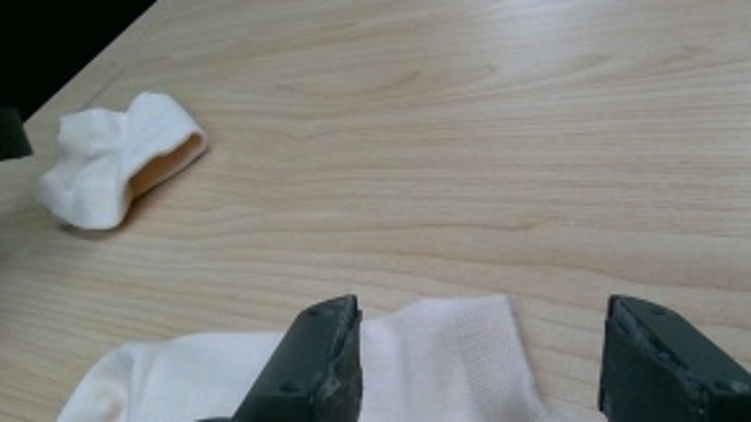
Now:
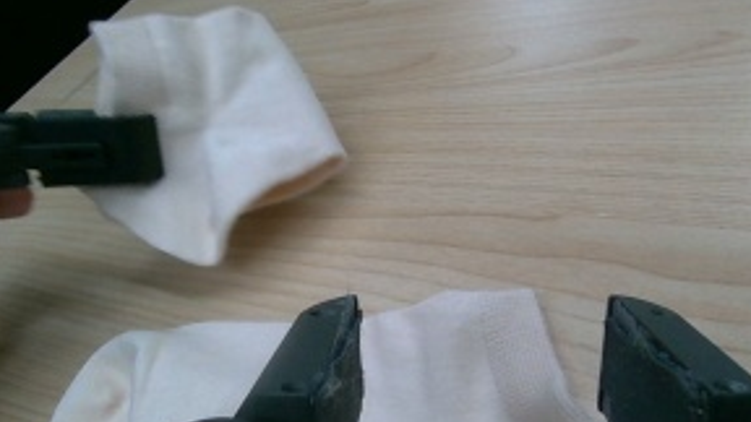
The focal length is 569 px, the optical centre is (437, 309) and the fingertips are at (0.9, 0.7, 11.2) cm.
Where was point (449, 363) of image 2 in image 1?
[427, 367]
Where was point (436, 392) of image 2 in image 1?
[414, 394]
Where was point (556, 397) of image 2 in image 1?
[523, 396]
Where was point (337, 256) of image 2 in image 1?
[324, 268]
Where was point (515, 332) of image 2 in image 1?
[488, 336]
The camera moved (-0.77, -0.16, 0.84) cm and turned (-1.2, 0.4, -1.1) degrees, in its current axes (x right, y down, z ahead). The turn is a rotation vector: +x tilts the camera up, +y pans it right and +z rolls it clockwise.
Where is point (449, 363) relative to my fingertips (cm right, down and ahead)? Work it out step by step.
Match in image 1: (427, 367)
Lens distortion: small
Corrected for the turn = (427, 367) rotated by (1.2, -0.4, 1.1) degrees = (422, 355)
Disparity in x = 422 - 449 = -27 px
Pixels from centre = 422 - 437 = -15 px
Depth = (focal length × move right - pixels from centre × move ahead) / disparity = (569 × (-0.77) - (-15) × 0.84) / (-27) = (-438.13 - (-12.6)) / (-27) = -425.53 / (-27) = 15.8 cm
Right of the camera = (x - centre x) × depth / focal length = (449 - 437) × 15.8 / 569 = 0.3 cm
Down from the camera = (y - centre y) × depth / focal length = (363 - 309) × 15.8 / 569 = 1.5 cm
Offset = (right, down, depth) - fingertips = (0.3, 1.5, 15.8) - (0.9, 0.7, 11.2) = (-0.6, 0.8, 4.6) cm
Between the fingers? no
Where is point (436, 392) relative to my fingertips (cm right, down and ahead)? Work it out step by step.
Match in image 1: (414, 394)
Lens distortion: small
Corrected for the turn = (414, 394) rotated by (1.2, -0.4, 1.1) degrees = (409, 381)
Disparity in x = 409 - 436 = -27 px
Pixels from centre = 409 - 437 = -28 px
Depth = (focal length × move right - pixels from centre × move ahead) / disparity = (569 × (-0.77) - (-28) × 0.84) / (-27) = (-438.13 - (-23.52)) / (-27) = -414.61 / (-27) = 15.4 cm
Right of the camera = (x - centre x) × depth / focal length = (436 - 437) × 15.4 / 569 = 0.0 cm
Down from the camera = (y - centre y) × depth / focal length = (392 - 309) × 15.4 / 569 = 2.2 cm
Offset = (right, down, depth) - fingertips = (0.0, 2.2, 15.4) - (0.9, 0.7, 11.2) = (-0.9, 1.5, 4.2) cm
Between the fingers? no
